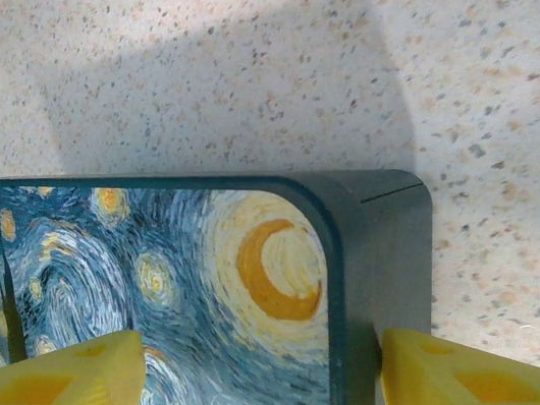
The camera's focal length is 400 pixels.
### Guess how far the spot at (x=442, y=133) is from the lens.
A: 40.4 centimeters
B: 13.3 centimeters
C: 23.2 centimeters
B: 13.3 centimeters

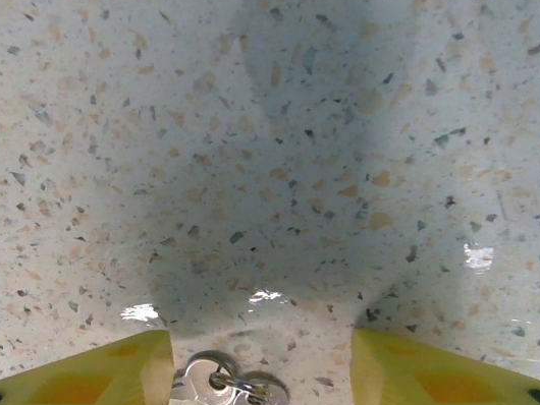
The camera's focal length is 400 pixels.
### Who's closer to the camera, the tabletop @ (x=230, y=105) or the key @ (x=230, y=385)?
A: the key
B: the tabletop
B: the tabletop

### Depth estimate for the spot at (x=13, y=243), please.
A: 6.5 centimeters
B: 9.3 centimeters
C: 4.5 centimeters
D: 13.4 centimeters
B: 9.3 centimeters

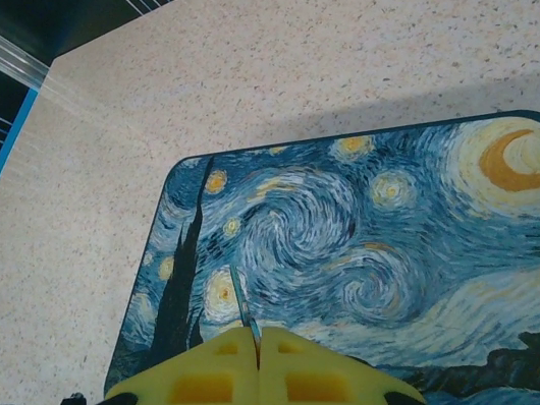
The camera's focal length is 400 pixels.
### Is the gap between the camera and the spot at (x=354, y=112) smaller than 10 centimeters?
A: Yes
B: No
B: No

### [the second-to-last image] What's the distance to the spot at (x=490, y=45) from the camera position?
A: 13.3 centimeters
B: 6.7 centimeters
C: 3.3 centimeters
B: 6.7 centimeters

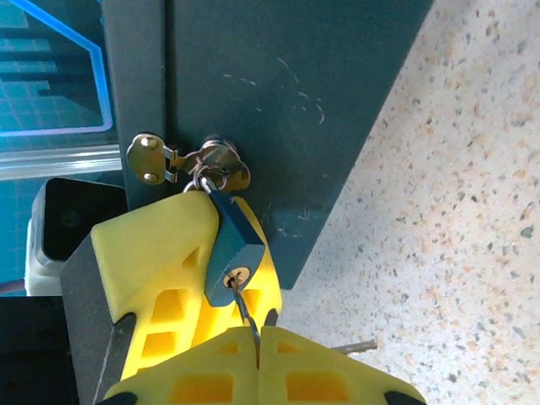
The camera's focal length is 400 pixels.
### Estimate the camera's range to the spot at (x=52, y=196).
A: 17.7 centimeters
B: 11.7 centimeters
A: 17.7 centimeters

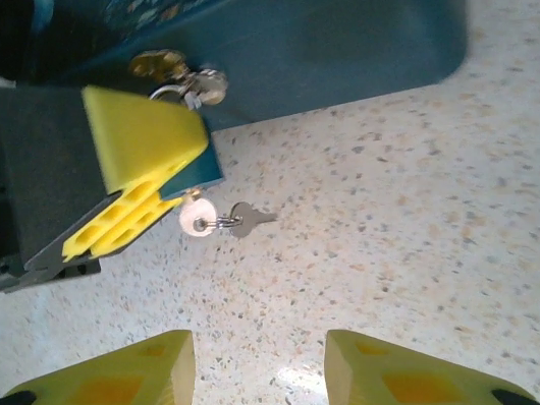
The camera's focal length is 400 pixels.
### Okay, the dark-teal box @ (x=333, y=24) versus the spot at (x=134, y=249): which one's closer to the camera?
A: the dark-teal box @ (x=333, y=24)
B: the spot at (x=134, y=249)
A: the dark-teal box @ (x=333, y=24)

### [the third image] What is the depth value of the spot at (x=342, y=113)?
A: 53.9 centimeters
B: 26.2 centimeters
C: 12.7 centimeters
B: 26.2 centimeters

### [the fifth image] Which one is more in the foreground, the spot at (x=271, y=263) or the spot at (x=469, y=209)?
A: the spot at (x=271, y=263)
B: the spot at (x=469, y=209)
B: the spot at (x=469, y=209)

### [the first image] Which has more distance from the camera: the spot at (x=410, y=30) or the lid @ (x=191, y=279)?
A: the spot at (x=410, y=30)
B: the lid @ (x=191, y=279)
A: the spot at (x=410, y=30)

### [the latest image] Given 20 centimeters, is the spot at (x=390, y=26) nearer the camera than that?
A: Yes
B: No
A: Yes

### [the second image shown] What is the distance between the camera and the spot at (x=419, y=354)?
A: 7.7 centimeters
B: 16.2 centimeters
A: 7.7 centimeters

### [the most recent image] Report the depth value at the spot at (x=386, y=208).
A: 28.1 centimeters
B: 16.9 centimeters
B: 16.9 centimeters

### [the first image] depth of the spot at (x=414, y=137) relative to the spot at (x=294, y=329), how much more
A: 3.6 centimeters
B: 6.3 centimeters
B: 6.3 centimeters

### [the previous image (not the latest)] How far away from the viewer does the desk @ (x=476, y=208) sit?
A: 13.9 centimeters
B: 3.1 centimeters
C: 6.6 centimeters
A: 13.9 centimeters

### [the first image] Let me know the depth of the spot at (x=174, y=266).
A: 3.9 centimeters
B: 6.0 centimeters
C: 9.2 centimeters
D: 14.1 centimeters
C: 9.2 centimeters

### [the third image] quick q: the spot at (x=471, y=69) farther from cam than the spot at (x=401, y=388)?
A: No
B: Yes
B: Yes

